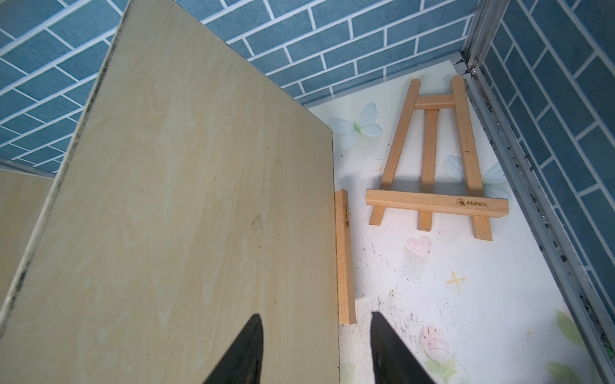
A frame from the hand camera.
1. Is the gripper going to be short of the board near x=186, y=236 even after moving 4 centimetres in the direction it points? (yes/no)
yes
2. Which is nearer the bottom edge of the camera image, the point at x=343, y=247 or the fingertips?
the fingertips
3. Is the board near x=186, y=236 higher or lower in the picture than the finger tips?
higher
